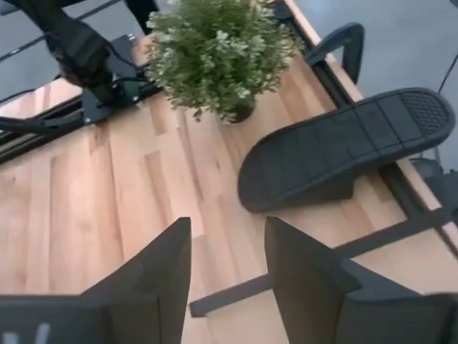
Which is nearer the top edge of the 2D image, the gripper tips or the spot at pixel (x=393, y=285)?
The gripper tips are closer to the top edge than the spot at pixel (x=393, y=285).
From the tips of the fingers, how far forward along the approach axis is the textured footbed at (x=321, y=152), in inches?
Looks like 11.1in.
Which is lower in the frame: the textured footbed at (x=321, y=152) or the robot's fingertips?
In the frame, the robot's fingertips appear lower than the textured footbed at (x=321, y=152).
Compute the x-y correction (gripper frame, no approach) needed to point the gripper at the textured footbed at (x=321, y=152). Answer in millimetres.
Shift 141mm to the right and 57mm down.
